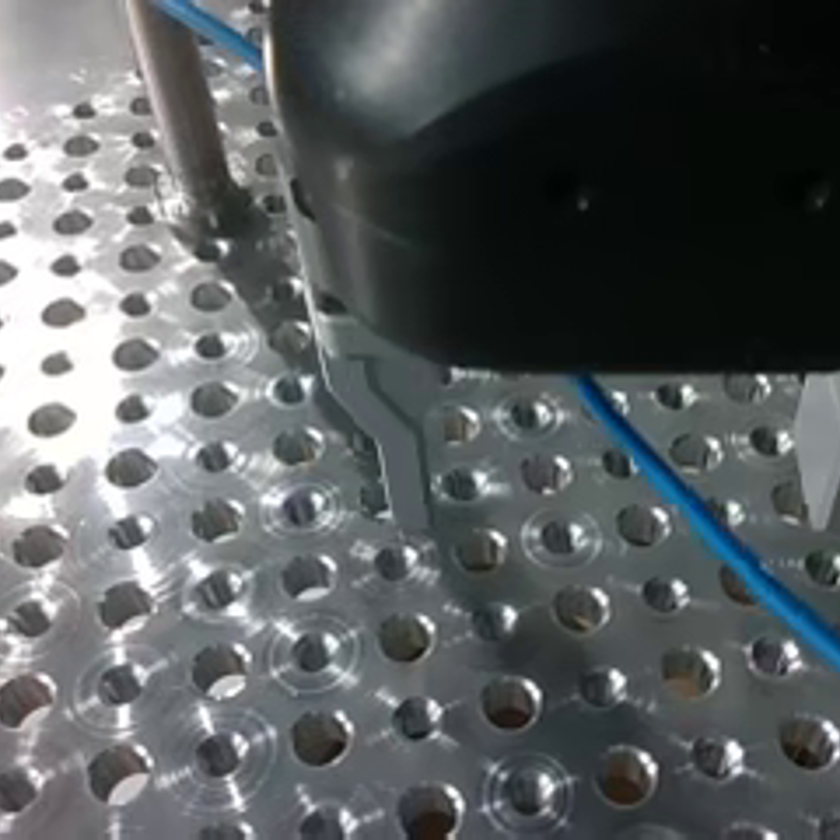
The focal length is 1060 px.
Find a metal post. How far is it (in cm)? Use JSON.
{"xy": [166, 47], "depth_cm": 19.7}
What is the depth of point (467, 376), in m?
0.205
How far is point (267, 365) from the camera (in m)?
0.206
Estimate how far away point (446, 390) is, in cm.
20.3
